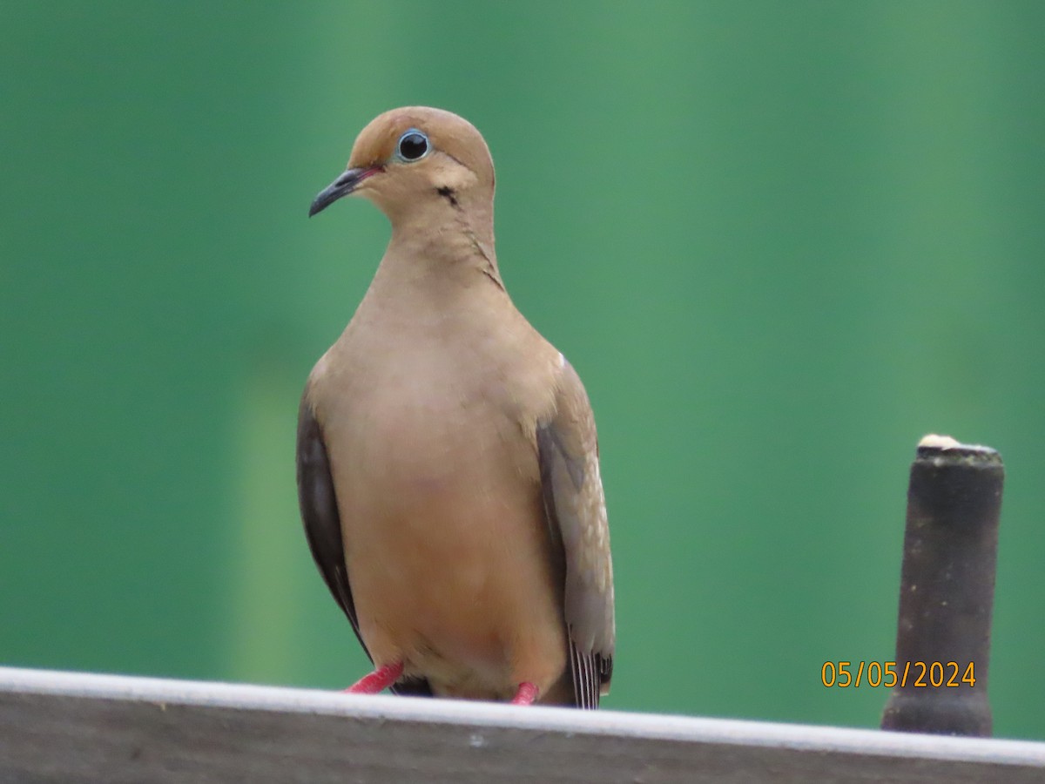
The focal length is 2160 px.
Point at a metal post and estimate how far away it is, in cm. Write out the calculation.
Position in the image: (947, 591)
Endpoints: (936, 733), (957, 442)
Size in the image = sqrt((957 - 936)**2 + (733 - 442)**2) = 292 px
Real size ~ 7.9 cm
Depth = focal length * real size / size in the image = 2160 * 7.9 / 292 = 58.4 cm
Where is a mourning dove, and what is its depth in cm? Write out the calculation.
Position in the image: (451, 449)
Endpoints: (397, 111), (497, 696)
Size in the image = sqrt((497 - 397)**2 + (696 - 111)**2) = 593 px
Real size ~ 19.3 cm
Depth = focal length * real size / size in the image = 2160 * 19.3 / 593 = 70.3 cm
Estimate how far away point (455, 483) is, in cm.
68.4
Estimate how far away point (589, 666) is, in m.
0.750
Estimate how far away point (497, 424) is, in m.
0.690
